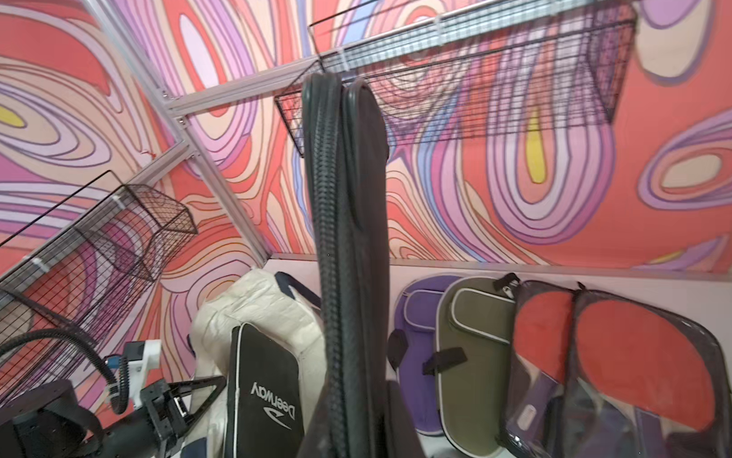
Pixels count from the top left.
How far away from the viewer does the black Deerway case seen at (266, 406) sit, in inches? A rough figure will do. Format: JSON -> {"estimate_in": 18}
What is the depth value of pixel (591, 134), in inches? A rough figure will do. Format: JSON -> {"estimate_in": 19}
I'd like the distance from the camera to pixel (548, 374). (Unit: inches) A rough figure will do. Format: JSON -> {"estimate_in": 18}
